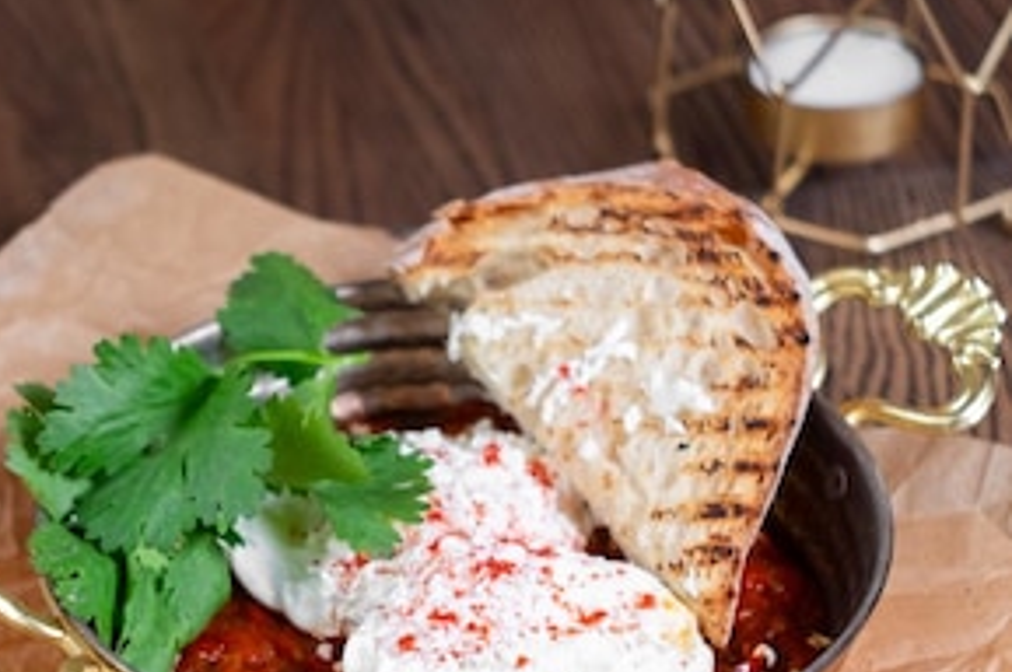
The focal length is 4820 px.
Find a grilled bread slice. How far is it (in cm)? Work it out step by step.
Pixel: (635, 355)
Opposite edges: (520, 187), (758, 530)
Size in the image = sqrt((758 - 520)**2 + (530 - 187)**2) = 417 px
Physical size ~ 8.6 cm
Distance = focal length * physical size / size in the image = 4820 * 8.6 / 417 = 99.4 cm
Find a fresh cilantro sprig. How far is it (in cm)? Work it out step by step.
Pixel: (197, 463)
Opposite edges: (36, 568), (348, 358)
Size in the image = sqrt((348 - 36)**2 + (568 - 358)**2) = 376 px
Physical size ~ 7.6 cm
Distance = focal length * physical size / size in the image = 4820 * 7.6 / 376 = 97.4 cm
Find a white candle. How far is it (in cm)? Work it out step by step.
Pixel: (835, 64)
Opposite edges: (751, 64), (922, 68)
Size in the image = sqrt((922 - 751)**2 + (68 - 64)**2) = 171 px
Physical size ~ 4.3 cm
Distance = focal length * physical size / size in the image = 4820 * 4.3 / 171 = 121.2 cm
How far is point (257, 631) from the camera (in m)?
0.98
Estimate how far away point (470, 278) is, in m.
1.02
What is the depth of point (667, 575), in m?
0.96
